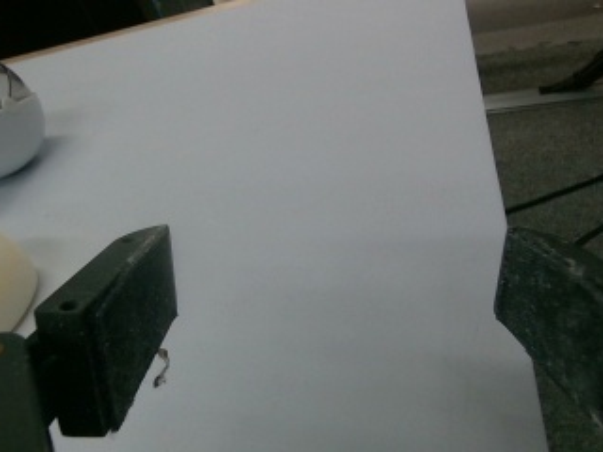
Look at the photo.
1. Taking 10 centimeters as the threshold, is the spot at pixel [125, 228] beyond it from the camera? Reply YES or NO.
YES
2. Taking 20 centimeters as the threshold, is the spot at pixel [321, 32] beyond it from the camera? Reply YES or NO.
YES
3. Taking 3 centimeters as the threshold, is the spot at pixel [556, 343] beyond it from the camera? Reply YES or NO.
YES
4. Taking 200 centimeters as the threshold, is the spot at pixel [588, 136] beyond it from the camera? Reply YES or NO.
NO
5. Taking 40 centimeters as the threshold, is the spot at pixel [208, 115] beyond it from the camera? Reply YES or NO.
NO
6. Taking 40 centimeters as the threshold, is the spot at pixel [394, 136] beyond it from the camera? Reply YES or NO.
NO
